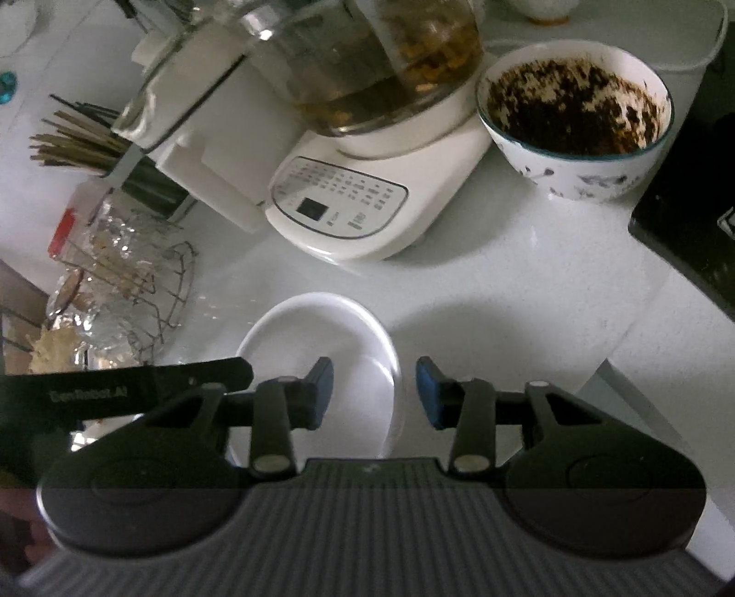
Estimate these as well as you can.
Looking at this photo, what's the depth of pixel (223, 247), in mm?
Approximately 351 millimeters.
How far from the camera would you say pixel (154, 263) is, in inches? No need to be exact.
Approximately 13 inches.
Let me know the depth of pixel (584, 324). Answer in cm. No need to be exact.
Approximately 16 centimeters.
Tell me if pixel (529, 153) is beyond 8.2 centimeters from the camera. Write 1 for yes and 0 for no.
1
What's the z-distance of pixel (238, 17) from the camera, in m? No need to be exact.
Approximately 0.14 meters.
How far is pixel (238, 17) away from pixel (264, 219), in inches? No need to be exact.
Approximately 7 inches.
